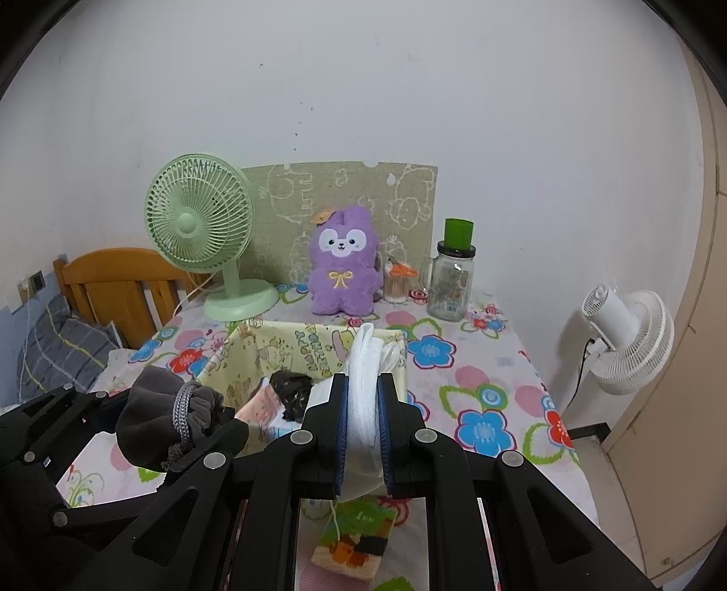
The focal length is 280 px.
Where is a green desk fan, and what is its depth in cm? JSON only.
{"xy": [198, 212], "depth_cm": 36.8}
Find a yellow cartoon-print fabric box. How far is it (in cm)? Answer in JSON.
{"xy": [261, 348], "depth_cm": 33.7}
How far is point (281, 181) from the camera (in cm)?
55.2
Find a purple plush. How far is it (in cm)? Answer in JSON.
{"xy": [344, 280], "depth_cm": 50.8}
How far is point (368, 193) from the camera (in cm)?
55.6
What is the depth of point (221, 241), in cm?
40.8
